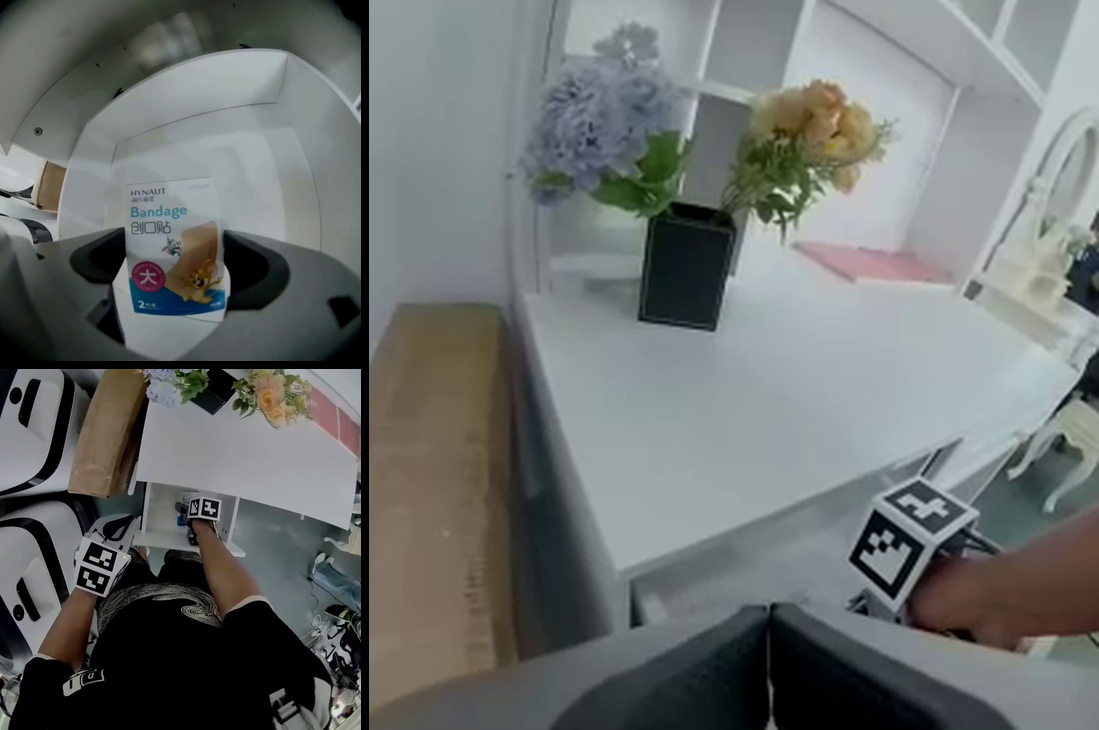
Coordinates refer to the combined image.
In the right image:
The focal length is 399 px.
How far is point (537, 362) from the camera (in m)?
0.344
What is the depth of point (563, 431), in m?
0.275
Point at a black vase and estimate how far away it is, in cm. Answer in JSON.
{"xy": [686, 261], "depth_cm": 38.7}
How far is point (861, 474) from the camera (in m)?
0.330
